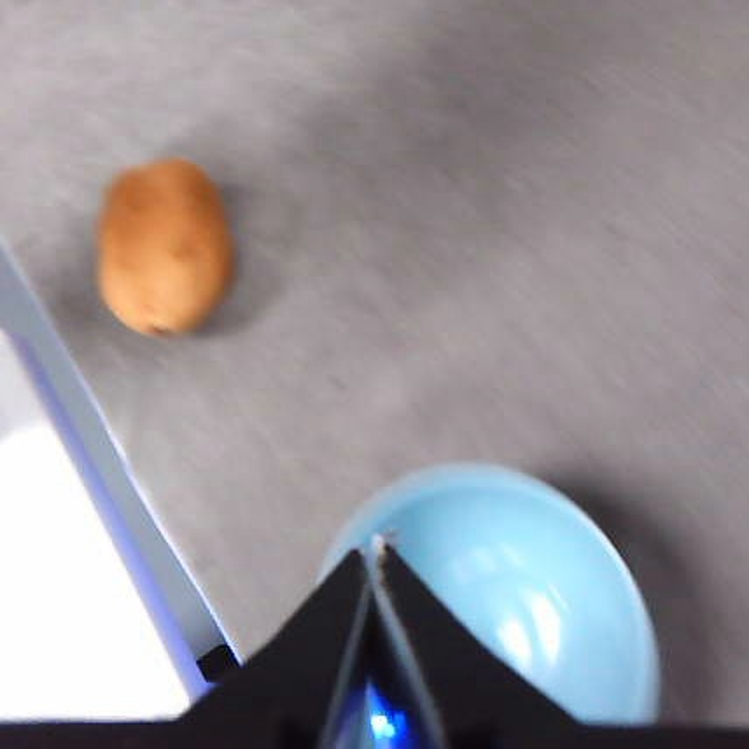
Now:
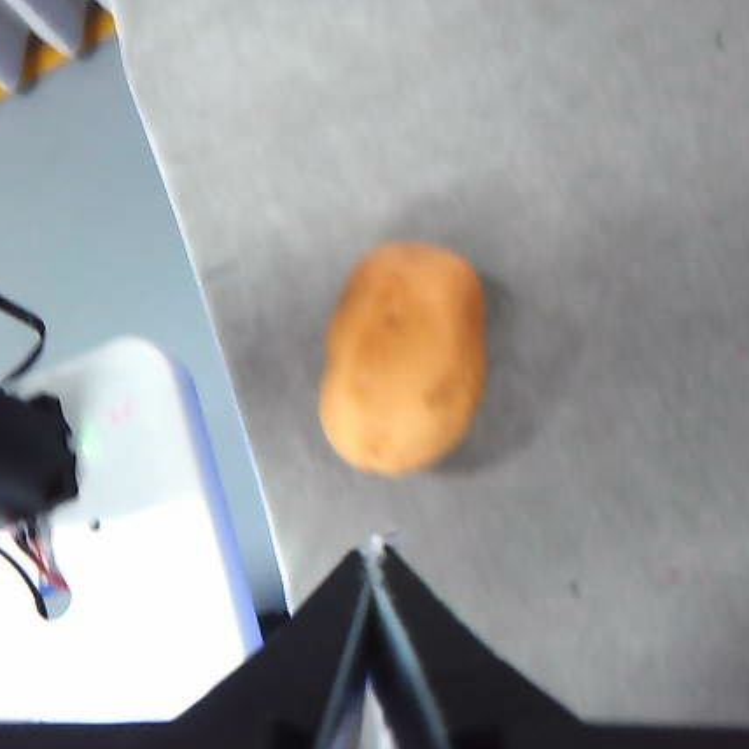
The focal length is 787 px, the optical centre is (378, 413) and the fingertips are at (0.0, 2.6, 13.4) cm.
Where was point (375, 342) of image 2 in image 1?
[128, 225]
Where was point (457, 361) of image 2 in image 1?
[194, 225]
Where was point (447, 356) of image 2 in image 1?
[183, 221]
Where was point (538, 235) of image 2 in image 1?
[255, 144]
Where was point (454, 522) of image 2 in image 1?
[240, 366]
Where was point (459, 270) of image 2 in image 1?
[184, 164]
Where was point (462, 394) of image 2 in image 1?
[208, 250]
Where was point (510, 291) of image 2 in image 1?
[244, 189]
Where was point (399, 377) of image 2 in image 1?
[150, 242]
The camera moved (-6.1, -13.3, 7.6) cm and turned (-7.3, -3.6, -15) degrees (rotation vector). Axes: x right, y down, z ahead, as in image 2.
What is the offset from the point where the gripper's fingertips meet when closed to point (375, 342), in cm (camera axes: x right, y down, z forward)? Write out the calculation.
Same point in image 1: (128, 225)
Lens distortion: small
Corrected for the turn = (128, 225) rotated by (7.3, 3.6, 15) degrees = (243, 65)
Disparity in y = 65 - 342 = -277 px
Pixels from centre = 65 - 413 = -348 px
Depth = (focal length * move down - pixels from centre * move ahead) / disparity = (787 * (-13.3) - (-348) * 7.6) / (-277) = (-10467.1 - (-2644.8)) / (-277) = -7822.3 / (-277) = 28.2 cm
Right of the camera = (x - centre x) * depth / focal length = (375 - 378) * 28.2 / 787 = -0.1 cm
Down from the camera = (y - centre y) * depth / focal length = (342 - 413) * 28.2 / 787 = -2.5 cm
Offset = (right, down, depth) - fingertips = (-0.1, -2.5, 28.2) - (0.0, 2.6, 13.4) = (-0.1, -5.1, 14.8) cm
Between the fingers? no
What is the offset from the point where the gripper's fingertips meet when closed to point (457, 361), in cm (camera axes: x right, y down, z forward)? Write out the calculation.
Same point in image 1: (194, 225)
Lens distortion: small
Corrected for the turn = (194, 225) rotated by (7.3, 3.6, 15) degrees = (308, 82)
Disparity in y = 82 - 361 = -279 px
Pixels from centre = 82 - 413 = -331 px
Depth = (focal length * move down - pixels from centre * move ahead) / disparity = (787 * (-13.3) - (-331) * 7.6) / (-279) = (-10467.1 - (-2515.6)) / (-279) = -7951.5 / (-279) = 28.5 cm
Right of the camera = (x - centre x) * depth / focal length = (457 - 378) * 28.5 / 787 = 2.9 cm
Down from the camera = (y - centre y) * depth / focal length = (361 - 413) * 28.5 / 787 = -1.9 cm
Offset = (right, down, depth) - fingertips = (2.9, -1.9, 28.5) - (0.0, 2.6, 13.4) = (2.9, -4.5, 15.1) cm
Between the fingers? no
